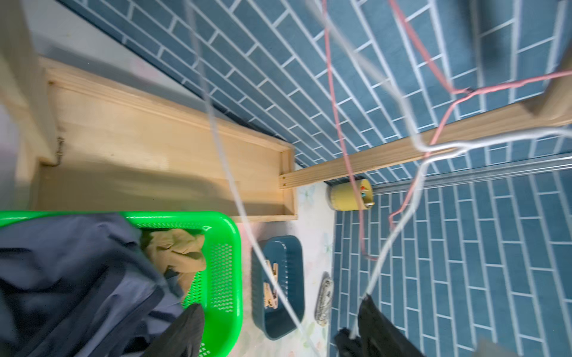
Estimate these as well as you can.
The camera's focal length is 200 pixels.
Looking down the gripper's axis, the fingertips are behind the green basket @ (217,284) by 9.7 inches.
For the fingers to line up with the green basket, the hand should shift 5.4 inches to the left.
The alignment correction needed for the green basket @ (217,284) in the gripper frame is 5.4 inches to the left and 11.2 inches down.
